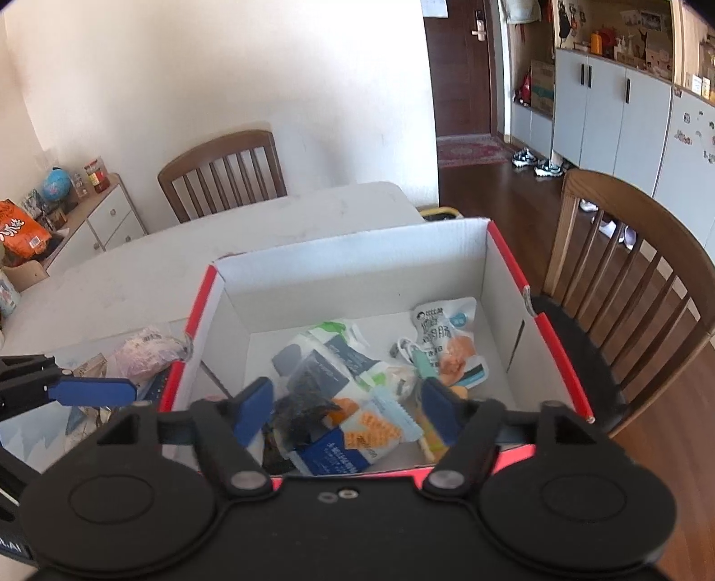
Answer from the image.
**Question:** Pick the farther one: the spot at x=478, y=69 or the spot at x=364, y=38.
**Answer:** the spot at x=478, y=69

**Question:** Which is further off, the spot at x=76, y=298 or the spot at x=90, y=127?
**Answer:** the spot at x=90, y=127

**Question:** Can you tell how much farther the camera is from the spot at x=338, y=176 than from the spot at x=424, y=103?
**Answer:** 16.7 centimetres

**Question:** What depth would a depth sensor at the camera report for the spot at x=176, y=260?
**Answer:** 53.8 centimetres

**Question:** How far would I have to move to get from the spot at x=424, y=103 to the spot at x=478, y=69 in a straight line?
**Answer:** 189.6 centimetres

